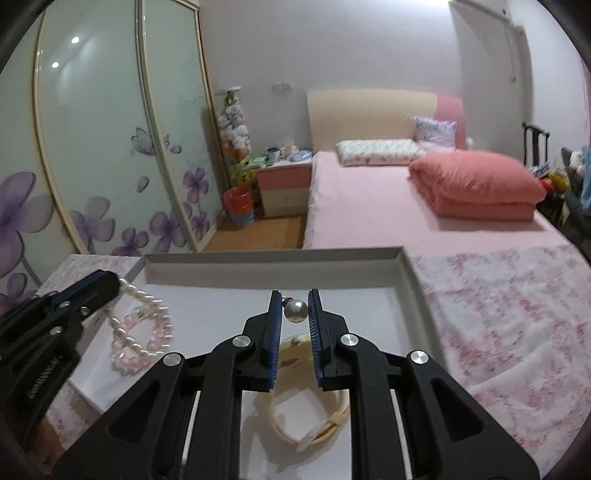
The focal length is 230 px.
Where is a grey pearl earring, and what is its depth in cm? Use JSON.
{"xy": [296, 311], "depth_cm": 12.4}
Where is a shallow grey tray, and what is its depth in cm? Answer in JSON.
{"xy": [273, 254], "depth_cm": 24.0}
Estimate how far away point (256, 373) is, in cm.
6.4
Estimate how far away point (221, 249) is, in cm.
169.2
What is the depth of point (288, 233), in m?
1.749
